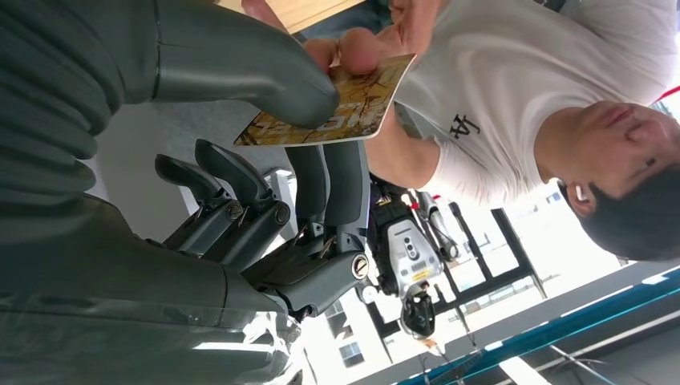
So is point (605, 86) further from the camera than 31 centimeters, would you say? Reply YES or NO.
YES.
